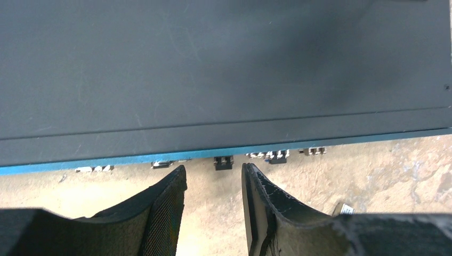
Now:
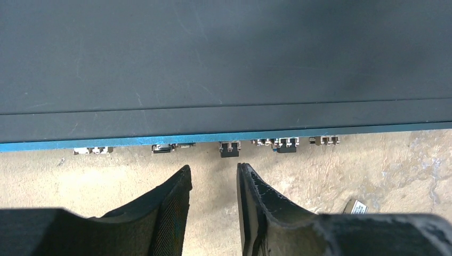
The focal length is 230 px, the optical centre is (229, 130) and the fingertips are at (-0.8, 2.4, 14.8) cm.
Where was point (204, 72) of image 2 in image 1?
[199, 92]
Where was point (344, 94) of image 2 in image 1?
[328, 109]
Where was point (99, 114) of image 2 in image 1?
[101, 136]
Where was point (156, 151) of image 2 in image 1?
[155, 167]
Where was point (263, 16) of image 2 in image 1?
[252, 38]
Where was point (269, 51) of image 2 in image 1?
[258, 71]
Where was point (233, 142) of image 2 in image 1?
[227, 157]
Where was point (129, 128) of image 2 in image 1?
[129, 147]
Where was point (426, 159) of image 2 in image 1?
[407, 162]
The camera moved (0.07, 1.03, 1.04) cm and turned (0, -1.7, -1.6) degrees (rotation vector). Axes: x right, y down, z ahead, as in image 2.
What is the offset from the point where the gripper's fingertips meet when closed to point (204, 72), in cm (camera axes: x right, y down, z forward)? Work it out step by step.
Same point in image 1: (199, 92)
Lens distortion: small
With the camera's turn undone = (199, 92) rotated by (0, 1.7, 1.6) degrees = (207, 91)
Disparity in y = 91 − 72 = 19 px
Pixels from centre = 91 − 130 = -39 px
Depth = (focal length × move down − pixels from centre × move ahead) ÷ disparity = (230 × 1.03 − (-39) × 1.04) ÷ 19 = (236.9 − (-40.56)) ÷ 19 = 277.46 ÷ 19 = 14.6 cm
Right of the camera = (x − centre x) × depth ÷ focal length = (204 − 229) × 14.6 ÷ 230 = -1.6 cm
Down from the camera = (y − centre y) × depth ÷ focal length = (72 − 130) × 14.6 ÷ 230 = -3.7 cm
Offset = (right, down, depth) − fingertips = (-1.6, -3.7, 14.6) − (-0.8, 2.4, 14.8) = (-0.8, -6.1, -0.2) cm
Is that point where the fingertips would close? no
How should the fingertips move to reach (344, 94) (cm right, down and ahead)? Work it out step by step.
Same point in image 1: (328, 109)
Lens distortion: small
With the camera's turn undone = (328, 109) rotated by (0, 1.7, 1.6) degrees = (337, 112)
Disparity in y = 112 − 94 = 18 px
Pixels from centre = 112 − 130 = -18 px
Depth = (focal length × move down − pixels from centre × move ahead) ÷ disparity = (230 × 1.03 − (-18) × 1.04) ÷ 18 = (236.9 − (-18.72)) ÷ 18 = 255.62 ÷ 18 = 14.2 cm
Right of the camera = (x − centre x) × depth ÷ focal length = (344 − 229) × 14.2 ÷ 230 = 7.1 cm
Down from the camera = (y − centre y) × depth ÷ focal length = (94 − 130) × 14.2 ÷ 230 = -2.2 cm
Offset = (right, down, depth) − fingertips = (7.1, -2.2, 14.2) − (-0.8, 2.4, 14.8) = (7.9, -4.6, -0.6) cm
Is that point where the fingertips would close? no
